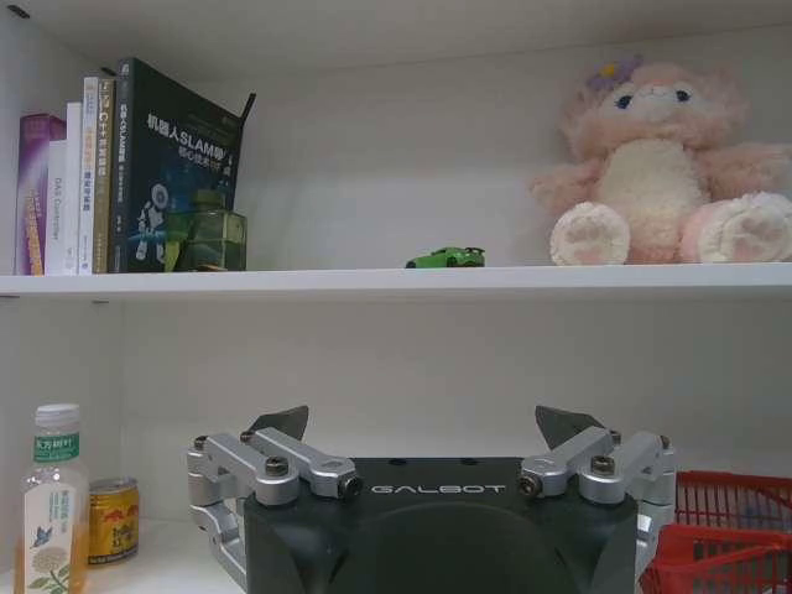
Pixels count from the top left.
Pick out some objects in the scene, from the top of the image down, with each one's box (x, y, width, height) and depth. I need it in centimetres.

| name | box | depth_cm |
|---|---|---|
| pink plush toy | [531, 58, 261, 207] | 49.0 |
| black book | [109, 58, 132, 214] | 61.2 |
| white book | [78, 77, 21, 198] | 55.6 |
| brown book | [93, 78, 22, 195] | 55.8 |
| white book | [62, 103, 20, 172] | 56.5 |
| purple book | [15, 114, 51, 162] | 58.3 |
| white book | [45, 140, 22, 136] | 57.0 |
| green glass bottle | [165, 189, 81, 83] | 59.2 |
| green toy car | [406, 246, 79, 23] | 45.2 |
| plastic tea bottle | [15, 403, 74, 191] | 50.2 |
| red plastic basket | [641, 471, 151, 123] | 41.9 |
| yellow drink can | [88, 478, 52, 88] | 58.4 |

